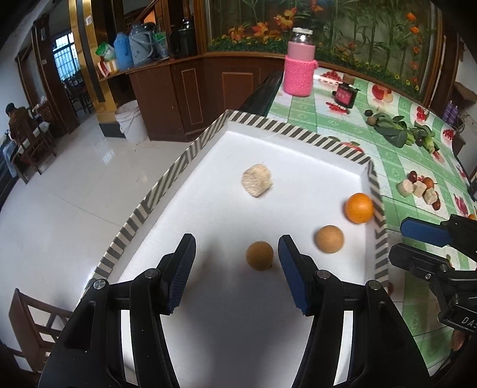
Question: With the orange @ column 358, row 208 as the reference, is the white tray @ column 237, row 330 to its left or right in the image?
Answer: Left

Question: Which vertical direction in the image is the brown round fruit @ column 259, row 255 from the white tray @ column 237, row 330? Answer up or down.
Answer: Up

Question: To bring the orange @ column 358, row 208 to the brown round fruit @ column 259, row 255, should the robot move it toward the left or the right side of the image?
Answer: Left

Question: Assess: is the brown round fruit @ column 259, row 255 narrow enough for a finger spread of 5 centimetres? Write 1 for yes and 0 for no.
Answer: 1

Question: To get the orange @ column 358, row 208 onto the white tray @ column 237, row 330, is the required image direction down or up?
Answer: Down

